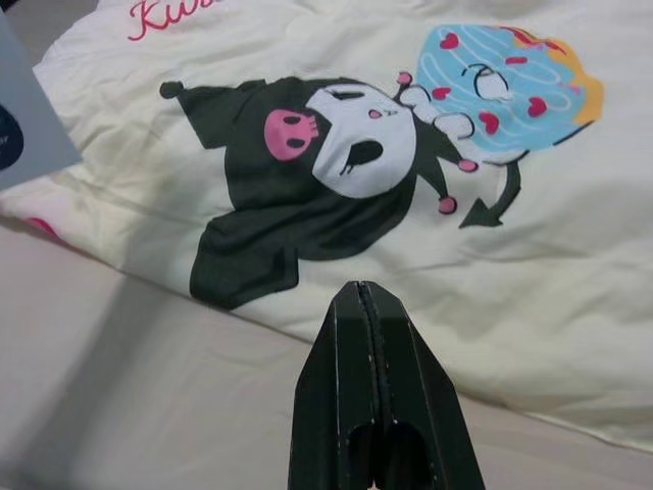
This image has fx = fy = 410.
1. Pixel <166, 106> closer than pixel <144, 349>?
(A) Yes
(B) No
B
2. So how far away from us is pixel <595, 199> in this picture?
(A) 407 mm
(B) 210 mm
B
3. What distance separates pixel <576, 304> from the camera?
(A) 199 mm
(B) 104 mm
A
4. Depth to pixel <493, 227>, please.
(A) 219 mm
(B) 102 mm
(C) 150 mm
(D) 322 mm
A
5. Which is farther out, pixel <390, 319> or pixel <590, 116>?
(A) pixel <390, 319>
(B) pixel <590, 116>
B
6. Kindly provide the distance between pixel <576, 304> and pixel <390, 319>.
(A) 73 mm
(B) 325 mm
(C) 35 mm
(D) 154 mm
D
